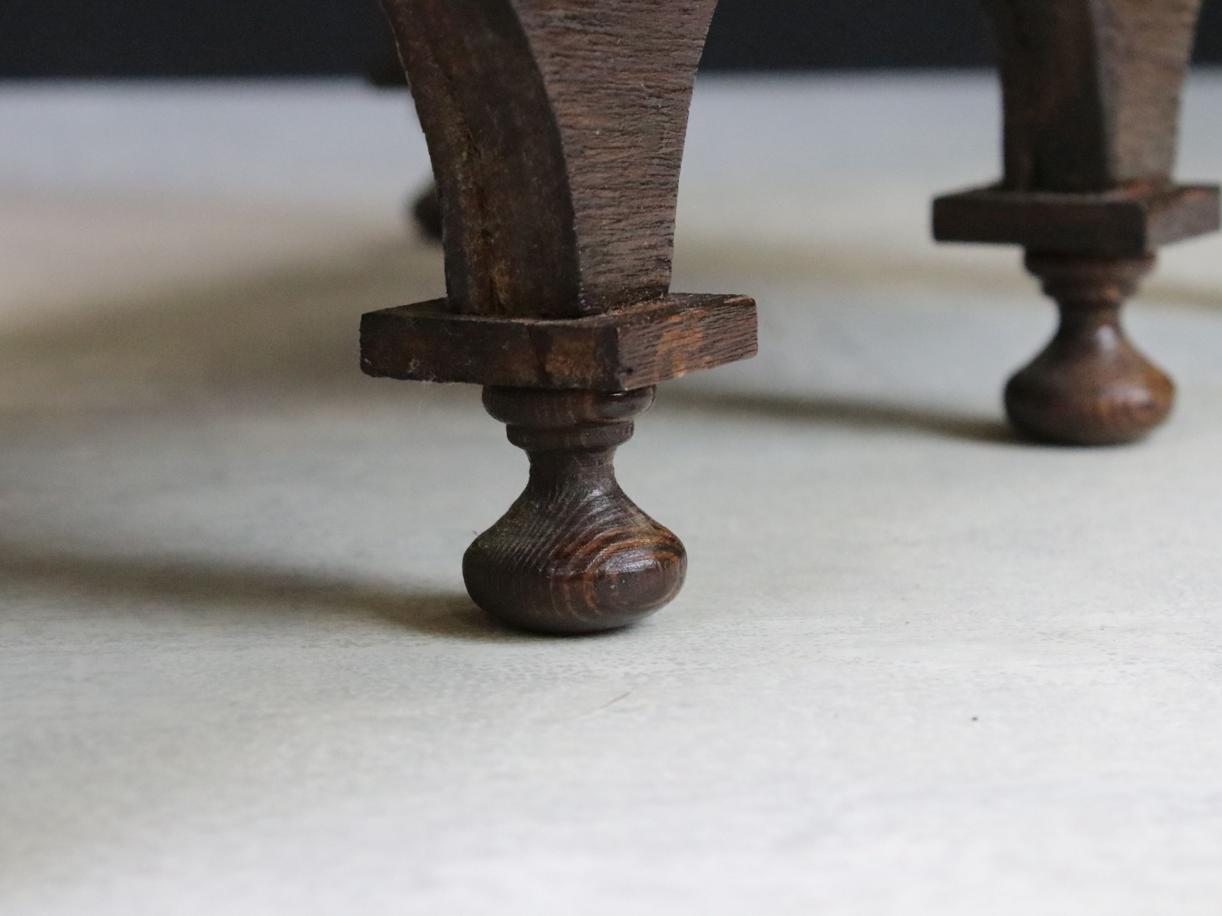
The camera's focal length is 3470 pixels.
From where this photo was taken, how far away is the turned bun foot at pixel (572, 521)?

0.374 meters

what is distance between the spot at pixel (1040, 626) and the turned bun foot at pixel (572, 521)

0.053 meters

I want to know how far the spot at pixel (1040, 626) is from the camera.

0.378 meters

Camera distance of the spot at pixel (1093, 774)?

0.331 meters

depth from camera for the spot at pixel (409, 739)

0.342 meters

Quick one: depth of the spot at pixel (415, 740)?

0.342 meters

